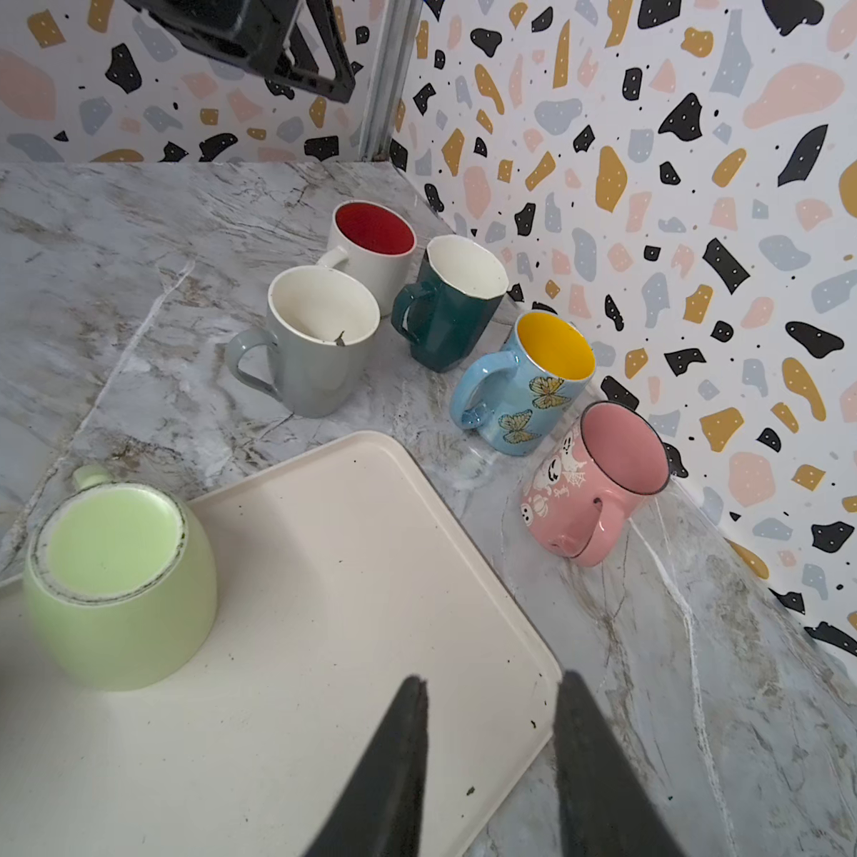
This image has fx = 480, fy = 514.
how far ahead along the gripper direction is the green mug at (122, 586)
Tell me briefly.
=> About 99 mm along the axis.
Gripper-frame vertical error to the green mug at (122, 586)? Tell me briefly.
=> Move 68 mm down.
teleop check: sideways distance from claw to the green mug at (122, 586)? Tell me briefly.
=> It comes to 161 mm to the left.
